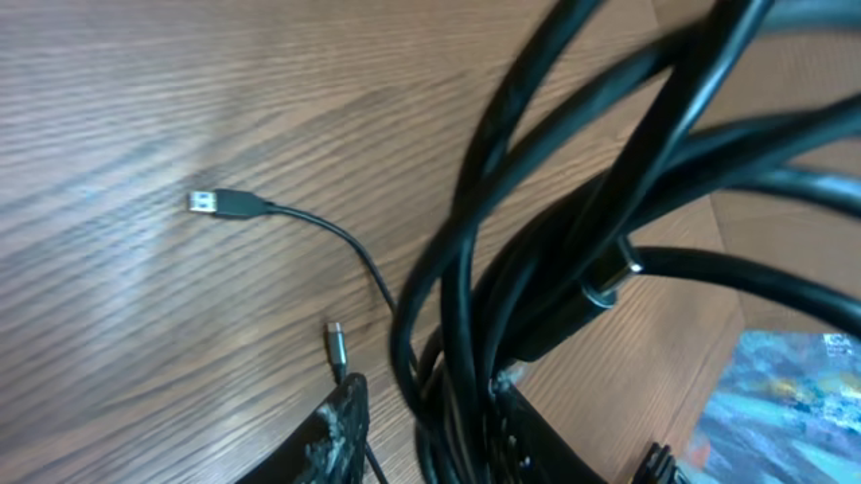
The gap from the gripper tips to the silver connector at x=202, y=199 is around 21.7 centimeters.
